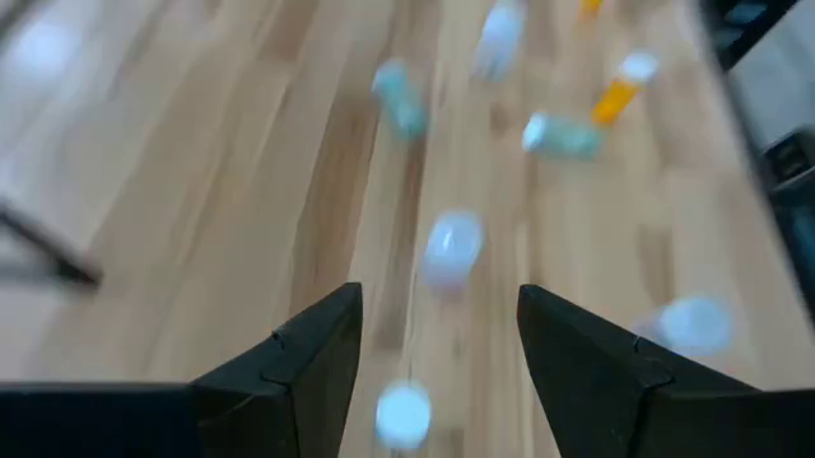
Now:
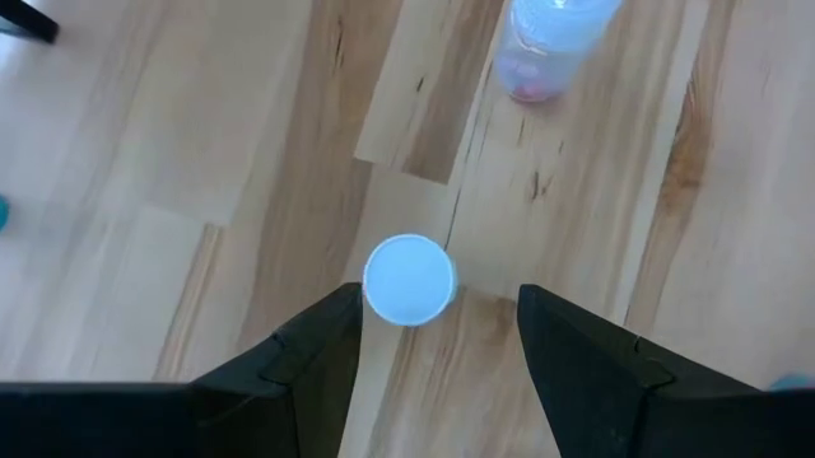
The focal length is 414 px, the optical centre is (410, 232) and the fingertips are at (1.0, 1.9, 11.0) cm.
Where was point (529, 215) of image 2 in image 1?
[457, 364]
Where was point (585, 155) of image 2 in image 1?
[482, 325]
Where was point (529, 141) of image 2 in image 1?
[448, 319]
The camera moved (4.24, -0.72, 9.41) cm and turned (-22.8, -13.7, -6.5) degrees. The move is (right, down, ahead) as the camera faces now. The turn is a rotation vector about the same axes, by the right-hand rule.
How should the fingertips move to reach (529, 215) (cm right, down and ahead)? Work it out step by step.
Match in image 1: (457, 364)
Lens distortion: small
Corrected for the turn = (457, 364) rotated by (22.8, 13.7, 6.5) degrees = (552, 207)
Disparity in x = 552 - 529 = 23 px
Pixels from centre = 552 - 410 = 142 px
Depth = (focal length · move right - pixels from centre · move ahead) / disparity = (414 · 4.24 - 142 · 9.41) / 23 = (1755.36 - 1336.22) / 23 = 419.14 / 23 = 18.2 cm
Right of the camera = (x - centre x) · depth / focal length = (529 - 410) · 18.2 / 414 = 5.2 cm
Down from the camera = (y - centre y) · depth / focal length = (215 - 232) · 18.2 / 414 = -0.7 cm
Offset = (right, down, depth) - fingertips = (5.2, -0.7, 18.2) - (1.0, 1.9, 11.0) = (4.2, -2.6, 7.2) cm
Would closing now pinch that exact spot? no
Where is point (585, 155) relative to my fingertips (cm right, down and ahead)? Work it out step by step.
Match in image 1: (482, 325)
Lens distortion: small, but the point shifts too little to triangulate reliably
Depth ≈ 18.2 cm
Right of the camera = (x - centre x) · depth / focal length = (585 - 410) · 18.2 / 414 = 7.7 cm
Down from the camera = (y - centre y) · depth / focal length = (155 - 232) · 18.2 / 414 = -3.4 cm
Offset = (right, down, depth) - fingertips = (7.7, -3.4, 18.2) - (1.0, 1.9, 11.0) = (6.7, -5.3, 7.2) cm
Would closing now pinch that exact spot? no
